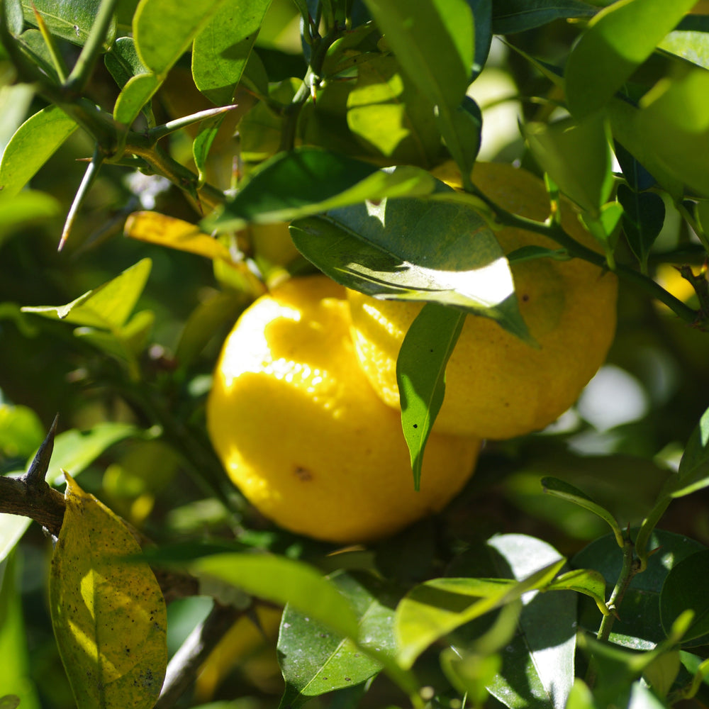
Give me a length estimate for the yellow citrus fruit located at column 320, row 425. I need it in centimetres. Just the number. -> 7.4
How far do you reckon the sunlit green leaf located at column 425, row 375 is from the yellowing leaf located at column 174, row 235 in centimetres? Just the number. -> 10.3
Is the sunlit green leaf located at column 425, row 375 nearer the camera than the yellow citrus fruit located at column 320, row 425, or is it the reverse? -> sunlit green leaf
